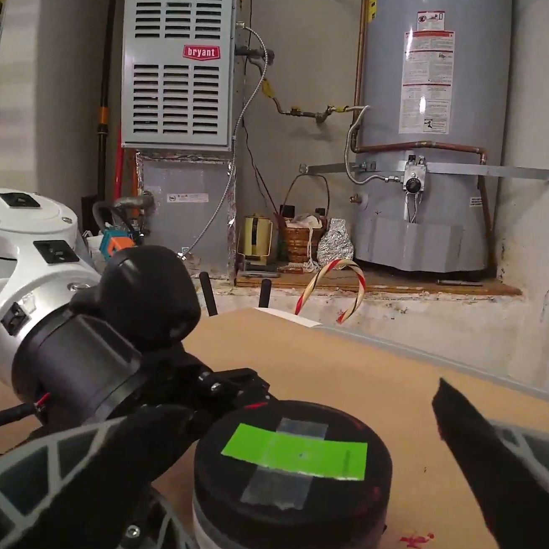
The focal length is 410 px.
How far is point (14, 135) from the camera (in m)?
1.197
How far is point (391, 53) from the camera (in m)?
1.504
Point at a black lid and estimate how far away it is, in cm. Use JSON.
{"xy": [339, 511], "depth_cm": 11.9}
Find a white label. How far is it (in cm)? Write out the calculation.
Location: (186, 196)
Opposite edges: (167, 198), (209, 198)
Apparent size = 209 − 167 = 42 px
Physical size ≈ 15.8 cm
Distance from the camera = focal length × physical size / apparent size = 410 × 15.8 / 42 = 154.2 cm
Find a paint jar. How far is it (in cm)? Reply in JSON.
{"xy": [290, 499], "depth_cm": 12.0}
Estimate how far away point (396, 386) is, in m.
0.368
